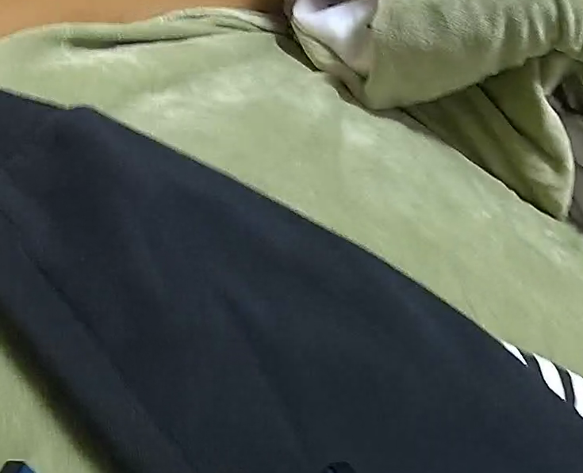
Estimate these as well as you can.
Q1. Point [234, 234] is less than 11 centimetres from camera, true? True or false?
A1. false

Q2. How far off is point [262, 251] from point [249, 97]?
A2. 199 millimetres

